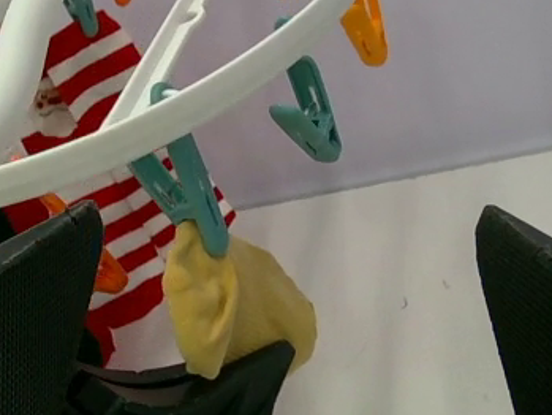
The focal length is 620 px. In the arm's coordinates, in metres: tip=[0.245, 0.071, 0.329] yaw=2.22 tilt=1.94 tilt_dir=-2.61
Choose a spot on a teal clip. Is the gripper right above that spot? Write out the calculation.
Teal clip: pixel (189, 197)
Going straight down, the gripper lands: below the picture
Error right in the picture ≈ -0.050 m
Error up in the picture ≈ 0.075 m
Picture right, in the arm's axes = (cos(yaw), sin(yaw)) = (cos(2.22), sin(2.22)) = (-0.605, 0.797)
Picture up, in the arm's axes = (-sin(yaw), cos(yaw)) = (-0.797, -0.605)
Move = error right × picture right + error up × picture up = -0.050 × (-0.605, 0.797) + 0.075 × (-0.797, -0.605) = (-0.030, -0.085) m
Target = tip + move = (0.245, 0.071) + (-0.030, -0.085) = (0.215, -0.014) m
Length of the move = √((-0.030)² + (-0.085)²) = 0.090 m
Lined up (within 0.02 m)? 0.090 ≥ 0.02, so no
